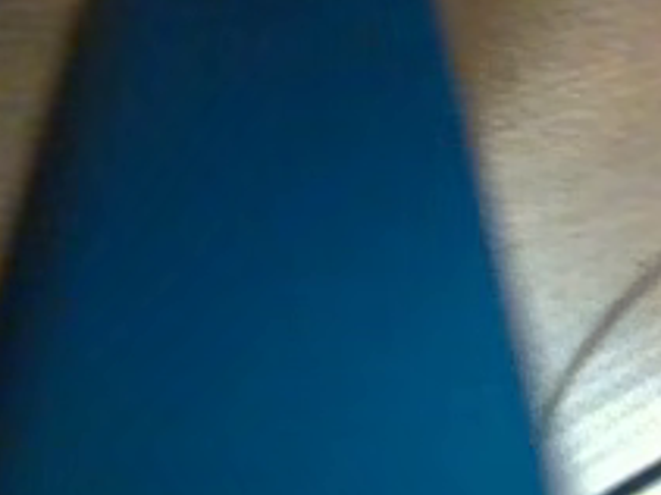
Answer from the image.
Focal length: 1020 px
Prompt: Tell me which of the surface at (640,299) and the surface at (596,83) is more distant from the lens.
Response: The surface at (640,299).

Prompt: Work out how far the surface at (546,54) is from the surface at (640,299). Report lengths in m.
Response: 0.089 m.

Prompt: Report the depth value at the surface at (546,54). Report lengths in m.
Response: 0.186 m.

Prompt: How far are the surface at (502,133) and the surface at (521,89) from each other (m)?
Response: 0.009 m.

